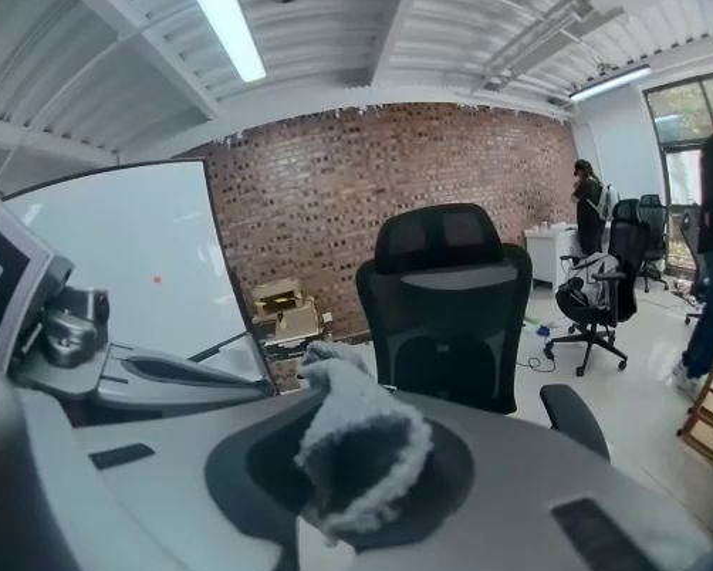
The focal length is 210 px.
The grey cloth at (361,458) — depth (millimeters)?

66

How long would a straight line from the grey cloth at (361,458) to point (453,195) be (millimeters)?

2457

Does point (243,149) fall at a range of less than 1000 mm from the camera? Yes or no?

No.

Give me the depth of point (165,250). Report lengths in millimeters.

659

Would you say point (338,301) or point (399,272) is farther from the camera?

point (338,301)

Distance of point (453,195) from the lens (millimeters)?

2052

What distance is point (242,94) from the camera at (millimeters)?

1523

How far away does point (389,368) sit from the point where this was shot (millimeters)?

675

